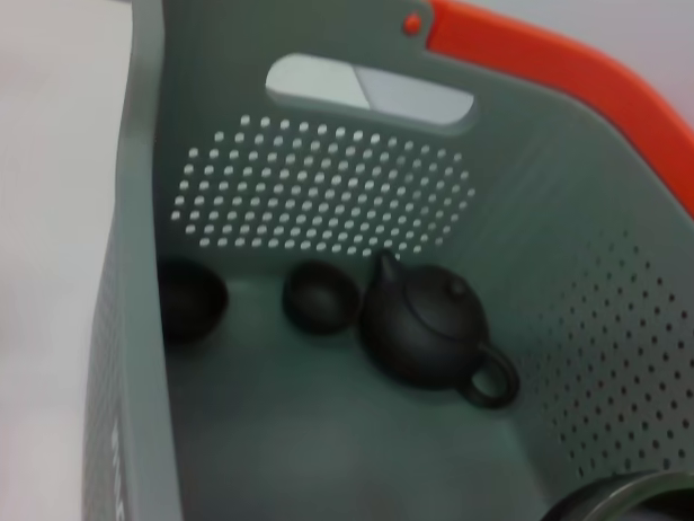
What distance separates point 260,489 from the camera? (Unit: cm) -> 32.6 cm
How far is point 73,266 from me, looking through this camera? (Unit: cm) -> 37.2 cm
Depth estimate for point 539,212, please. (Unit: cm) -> 38.7 cm
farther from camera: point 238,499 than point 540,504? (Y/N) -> N
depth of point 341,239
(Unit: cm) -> 40.5 cm
